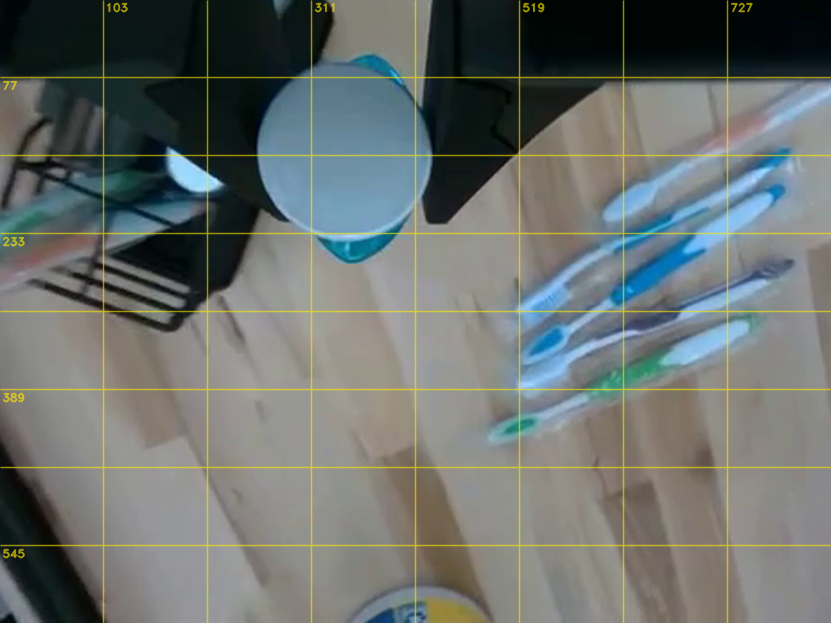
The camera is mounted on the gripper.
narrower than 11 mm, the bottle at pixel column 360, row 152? no
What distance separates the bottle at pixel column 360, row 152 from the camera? about 75 mm
